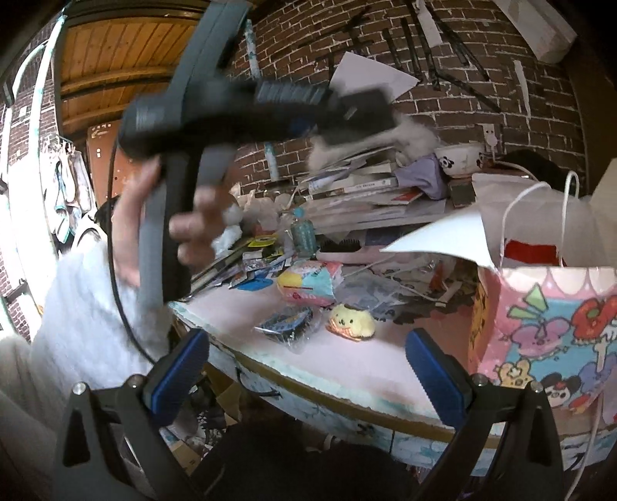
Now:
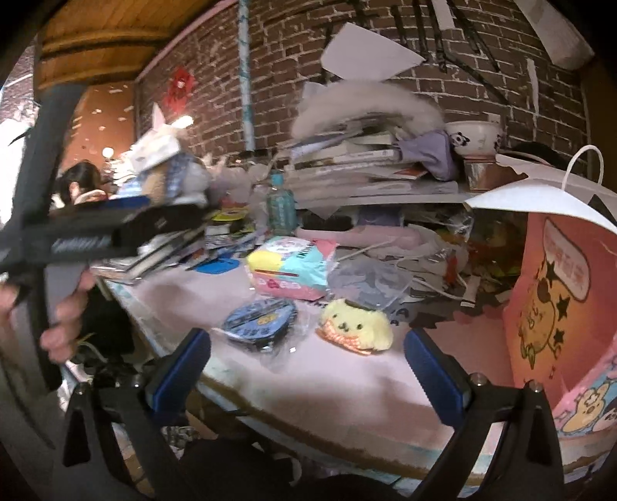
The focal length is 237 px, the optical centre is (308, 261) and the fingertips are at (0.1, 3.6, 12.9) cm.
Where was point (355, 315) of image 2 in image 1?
[349, 314]
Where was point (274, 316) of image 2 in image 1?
[296, 317]
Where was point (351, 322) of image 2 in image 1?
[346, 318]
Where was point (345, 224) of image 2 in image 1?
[354, 246]
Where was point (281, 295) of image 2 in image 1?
[302, 303]
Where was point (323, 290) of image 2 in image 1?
[332, 299]
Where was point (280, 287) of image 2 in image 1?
[301, 298]
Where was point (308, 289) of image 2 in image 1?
[321, 298]
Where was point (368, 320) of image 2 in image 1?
[357, 317]
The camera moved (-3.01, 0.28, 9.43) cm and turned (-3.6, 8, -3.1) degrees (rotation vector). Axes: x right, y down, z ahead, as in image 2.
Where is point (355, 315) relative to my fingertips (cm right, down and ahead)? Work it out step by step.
In image 1: (349, 314)
Lens distortion: small
With the camera's turn undone = (349, 314) rotated by (3.6, -8, 3.1) degrees = (313, 299)
Parallax in x = 313 − 355 = -42 px
Pixels from centre = 313 − 308 = 5 px
Depth = (focal length × move right − pixels from centre × move ahead) / parallax = (237 × (-3.01) − 5 × 9.43) / (-42) = (-713.37 − 47.15) / (-42) = -760.52 / (-42) = 18.1 cm
Right of the camera ≈ 3.7 cm
Down from the camera ≈ 4.3 cm
Offset = (right, down, depth) − fingertips = (3.7, 4.3, 18.1) − (0.1, 3.6, 12.9) = (3.6, 0.7, 5.2) cm
Between the fingers? no
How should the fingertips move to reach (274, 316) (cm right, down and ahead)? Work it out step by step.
In image 1: (296, 317)
Lens distortion: small
With the camera's turn undone = (296, 317) rotated by (3.6, -8, 3.1) degrees = (260, 301)
Parallax in y = 301 − 316 = -15 px
Pixels from centre = 301 − 261 = 40 px
Depth = (focal length × move down − pixels from centre × move ahead) / parallax = (237 × 0.28 − 40 × 9.43) / (-15) = (66.36 − 377.2) / (-15) = -310.84 / (-15) = 20.7 cm
Right of the camera ≈ -3.0 cm
Down from the camera ≈ 5.0 cm
Offset = (right, down, depth) − fingertips = (-3.0, 5.0, 20.7) − (0.1, 3.6, 12.9) = (-3.1, 1.4, 7.8) cm
Between the fingers? no
